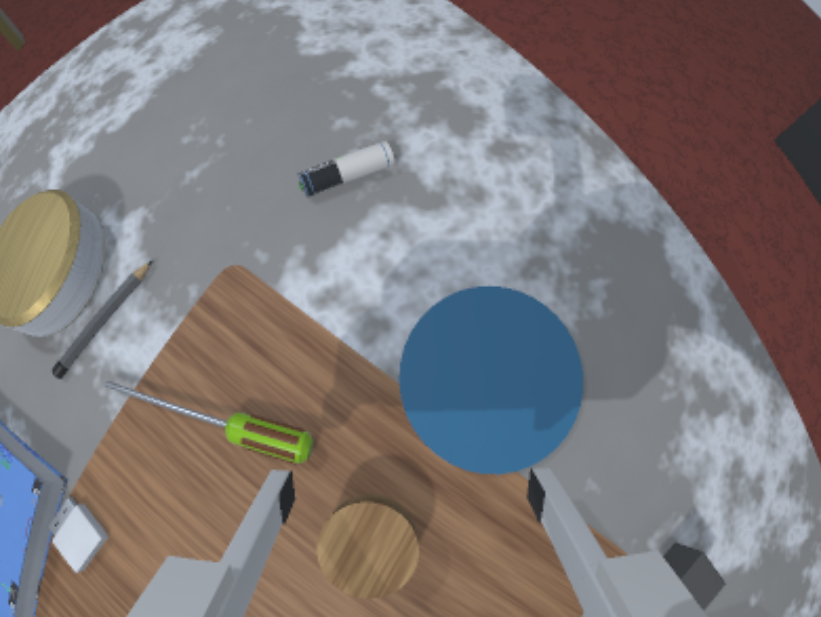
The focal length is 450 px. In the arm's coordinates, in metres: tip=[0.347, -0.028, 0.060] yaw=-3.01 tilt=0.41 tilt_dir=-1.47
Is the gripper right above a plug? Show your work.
Plug: pixel (76, 533)
Going straight down, the gripper lands at: (408, 476)
Offset right in the image ≈ -0.179 m
Offset up in the image ≈ -0.041 m
Image right, in the arm's axes = (cos(yaw), sin(yaw)) = (cos(-3.01), sin(-3.01)) = (-0.991, -0.131)
Image up, in the arm's axes = (-sin(yaw), cos(yaw)) = (0.131, -0.991)
Move = offset right * image right + offset up * image up = -0.179 * (-0.991, -0.131) + (-0.041) * (0.131, -0.991) = (0.172, 0.064) m
Target = tip + move = (0.347, -0.028) + (0.172, 0.064) = (0.519, 0.036) m
Distance to move = sqrt(0.172^2 + 0.064^2) = 0.184 m
Lined up (within 0.02 m)? 0.184 >= 0.02, so no
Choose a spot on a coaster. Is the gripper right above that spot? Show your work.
Coaster: pixel (491, 380)
Going straight down, the gripper lands at: (408, 476)
Offset right in the image ≈ 0.038 m
Offset up in the image ≈ 0.044 m
Image right, in the arm's axes = (cos(yaw), sin(yaw)) = (cos(-3.01), sin(-3.01)) = (-0.991, -0.131)
Image up, in the arm's axes = (-sin(yaw), cos(yaw)) = (0.131, -0.991)
Move = offset right * image right + offset up * image up = 0.038 * (-0.991, -0.131) + 0.044 * (0.131, -0.991) = (-0.032, -0.049) m
Target = tip + move = (0.347, -0.028) + (-0.032, -0.049) = (0.315, -0.077) m
Distance to move = sqrt((-0.032)^2 + (-0.049)^2) = 0.059 m
Lined up (within 0.02 m)? 0.059 >= 0.02, so no
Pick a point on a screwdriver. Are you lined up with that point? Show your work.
Screwdriver: pixel (245, 430)
Going straight down, the gripper lands at: (408, 476)
Offset right in the image ≈ -0.073 m
Offset up in the image ≈ 0.021 m
Image right, in the arm's axes = (cos(yaw), sin(yaw)) = (cos(-3.01), sin(-3.01)) = (-0.991, -0.131)
Image up, in the arm's axes = (-sin(yaw), cos(yaw)) = (0.131, -0.991)
Move = offset right * image right + offset up * image up = -0.073 * (-0.991, -0.131) + 0.021 * (0.131, -0.991) = (0.075, -0.011) m
Target = tip + move = (0.347, -0.028) + (0.075, -0.011) = (0.422, -0.039) m
Distance to move = sqrt(0.075^2 + (-0.011)^2) = 0.076 m
Lined up (within 0.02 m)? 0.076 >= 0.02, so no
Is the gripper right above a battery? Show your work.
Battery: pixel (346, 169)
Going straight down, the gripper lands at: (408, 476)
Offset right in the image ≈ -0.031 m
Offset up in the image ≈ 0.152 m
Image right, in the arm's axes = (cos(yaw), sin(yaw)) = (cos(-3.01), sin(-3.01)) = (-0.991, -0.131)
Image up, in the arm's axes = (-sin(yaw), cos(yaw)) = (0.131, -0.991)
Move = offset right * image right + offset up * image up = -0.031 * (-0.991, -0.131) + 0.152 * (0.131, -0.991) = (0.051, -0.147) m
Target = tip + move = (0.347, -0.028) + (0.051, -0.147) = (0.398, -0.175) m
Distance to move = sqrt(0.051^2 + (-0.147)^2) = 0.156 m
Lined up (within 0.02 m)? 0.156 >= 0.02, so no
